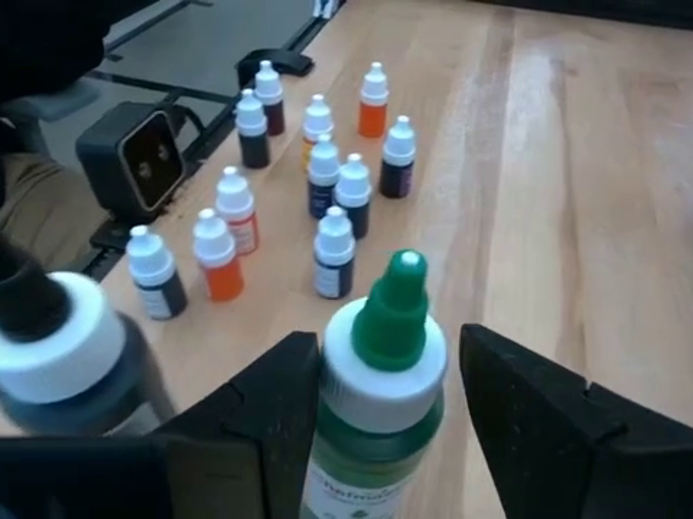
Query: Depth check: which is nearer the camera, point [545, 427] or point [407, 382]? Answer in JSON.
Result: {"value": "point [545, 427]"}
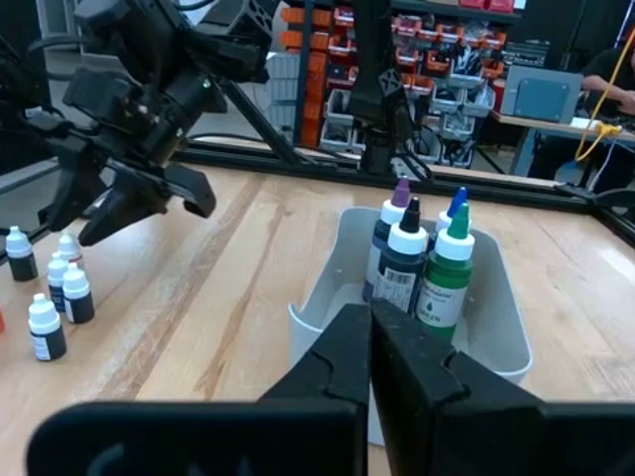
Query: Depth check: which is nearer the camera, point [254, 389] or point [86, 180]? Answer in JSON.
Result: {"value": "point [254, 389]"}
